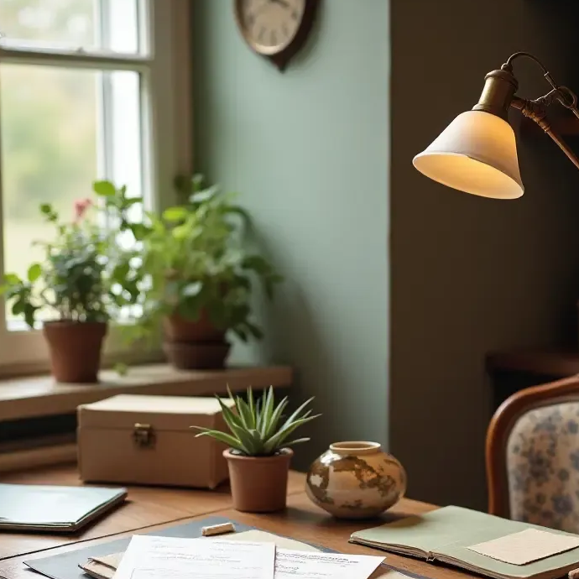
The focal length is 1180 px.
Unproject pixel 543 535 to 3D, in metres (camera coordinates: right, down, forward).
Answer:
(0.42, 0.41, 1.92)

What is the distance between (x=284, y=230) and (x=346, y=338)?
348 mm

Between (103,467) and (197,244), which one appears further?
(197,244)

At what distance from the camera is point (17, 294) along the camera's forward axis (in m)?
2.80

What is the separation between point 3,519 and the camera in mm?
2062

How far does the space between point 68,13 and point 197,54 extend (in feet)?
1.24

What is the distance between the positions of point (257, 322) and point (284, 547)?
1.32 m

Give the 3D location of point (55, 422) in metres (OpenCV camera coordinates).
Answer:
(-0.55, 0.31, 2.80)

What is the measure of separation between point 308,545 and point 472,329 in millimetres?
1213

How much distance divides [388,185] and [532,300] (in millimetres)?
618

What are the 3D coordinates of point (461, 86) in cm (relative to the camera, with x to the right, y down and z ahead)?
(42, -50, 289)

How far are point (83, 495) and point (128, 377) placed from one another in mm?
704

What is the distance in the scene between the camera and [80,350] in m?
2.80

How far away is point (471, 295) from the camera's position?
116 inches

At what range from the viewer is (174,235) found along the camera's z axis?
2967 mm

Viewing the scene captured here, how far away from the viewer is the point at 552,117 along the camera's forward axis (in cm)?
317

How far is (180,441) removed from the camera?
233 cm

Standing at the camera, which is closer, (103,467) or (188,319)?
(103,467)

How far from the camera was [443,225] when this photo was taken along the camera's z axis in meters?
2.88

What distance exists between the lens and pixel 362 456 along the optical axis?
2034 millimetres

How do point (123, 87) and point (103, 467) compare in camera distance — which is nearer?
point (103, 467)
